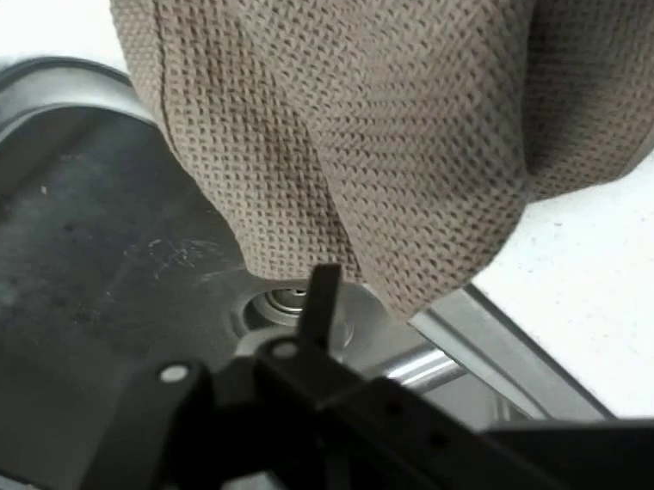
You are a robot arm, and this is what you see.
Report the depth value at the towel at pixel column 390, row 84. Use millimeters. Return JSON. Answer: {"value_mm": 191}
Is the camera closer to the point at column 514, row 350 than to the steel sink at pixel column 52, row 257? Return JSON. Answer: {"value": true}
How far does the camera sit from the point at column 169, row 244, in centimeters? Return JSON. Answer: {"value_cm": 51.0}
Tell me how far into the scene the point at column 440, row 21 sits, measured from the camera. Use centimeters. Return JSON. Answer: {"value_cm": 17.3}
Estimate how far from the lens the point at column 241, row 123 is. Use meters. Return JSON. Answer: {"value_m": 0.243}
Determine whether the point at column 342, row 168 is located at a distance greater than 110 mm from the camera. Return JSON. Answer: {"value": true}
